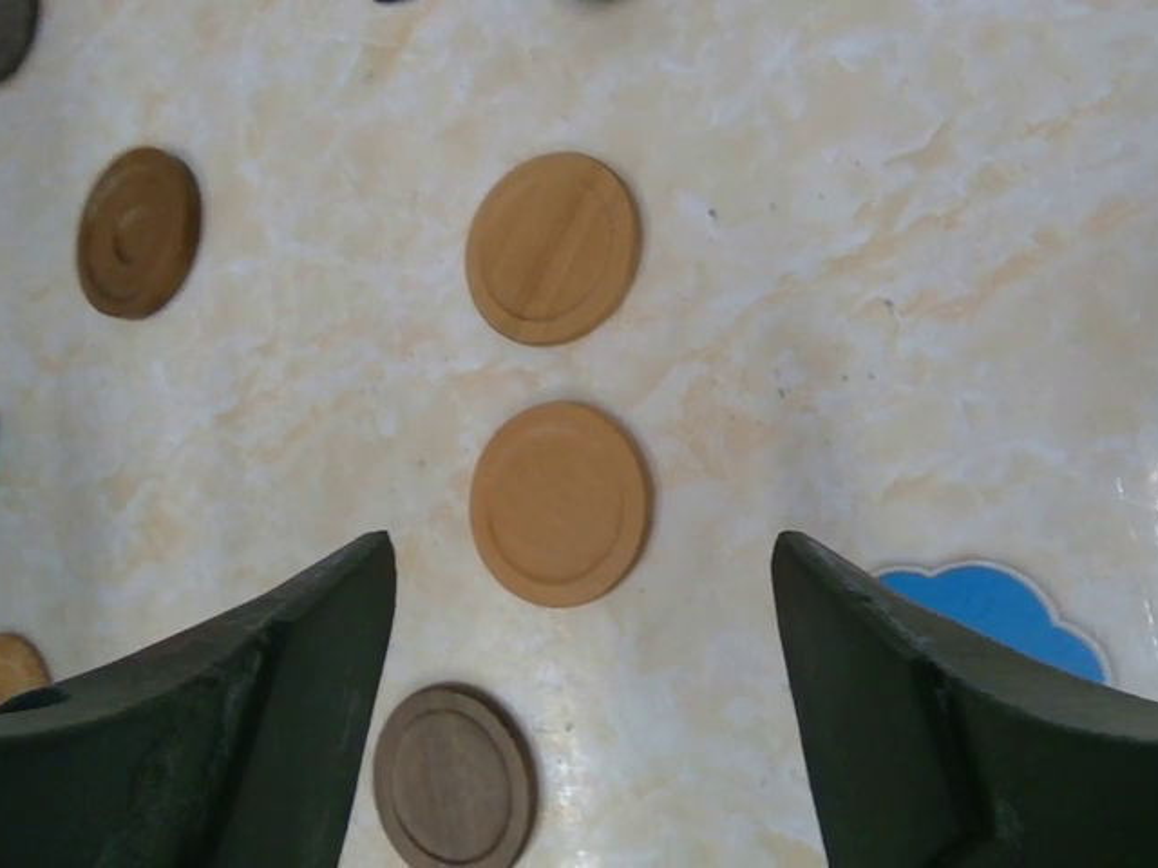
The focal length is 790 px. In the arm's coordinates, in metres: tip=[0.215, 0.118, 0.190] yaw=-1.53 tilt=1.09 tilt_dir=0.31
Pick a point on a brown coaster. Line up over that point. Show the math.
Brown coaster: at (554, 245)
Going straight down, the gripper lands at: (794, 555)
Gap right in the image ≈ -0.101 m
Gap up in the image ≈ 0.140 m
Image right, in the arm's axes = (cos(yaw), sin(yaw)) = (cos(-1.53), sin(-1.53)) = (0.041, -0.999)
Image up, in the arm's axes = (-sin(yaw), cos(yaw)) = (0.999, 0.041)
Move = gap right * image right + gap up * image up = -0.101 * (0.041, -0.999) + 0.140 * (0.999, 0.041) = (0.136, 0.107) m
Target = tip + move = (0.215, 0.118) + (0.136, 0.107) = (0.351, 0.225) m
Distance to move = sqrt(0.136^2 + 0.107^2) = 0.173 m
Already lined up (within 0.02 m)? 0.173 >= 0.02, so no
